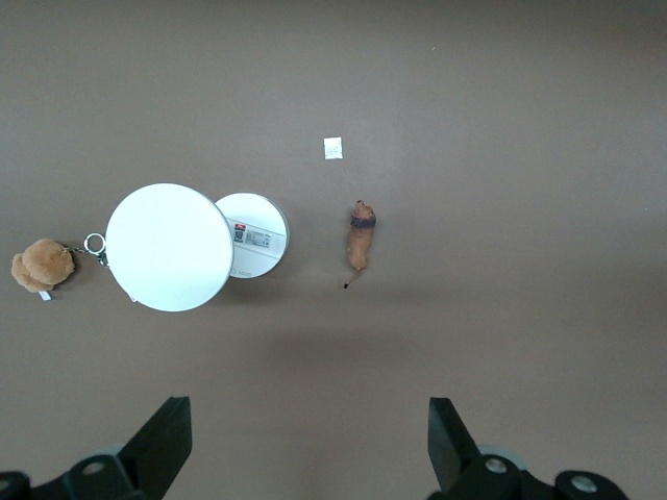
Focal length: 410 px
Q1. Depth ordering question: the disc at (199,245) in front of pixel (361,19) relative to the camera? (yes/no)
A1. Yes

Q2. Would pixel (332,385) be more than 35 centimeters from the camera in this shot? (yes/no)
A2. Yes

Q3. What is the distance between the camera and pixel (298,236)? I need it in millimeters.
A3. I'd estimate 586 millimeters.

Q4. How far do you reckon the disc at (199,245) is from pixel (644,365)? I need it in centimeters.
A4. I get 67 centimeters.

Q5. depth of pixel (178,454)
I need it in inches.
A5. Approximately 5 inches.

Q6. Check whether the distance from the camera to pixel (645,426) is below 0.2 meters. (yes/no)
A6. No

